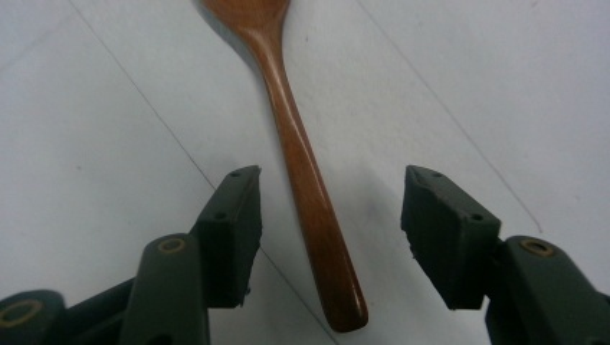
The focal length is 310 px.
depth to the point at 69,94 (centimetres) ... 12.8
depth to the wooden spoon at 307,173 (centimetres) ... 12.2
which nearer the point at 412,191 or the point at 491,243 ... point at 491,243
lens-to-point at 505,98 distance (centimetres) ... 12.9
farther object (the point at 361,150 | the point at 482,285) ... point at 361,150
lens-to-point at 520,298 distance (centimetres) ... 5.7
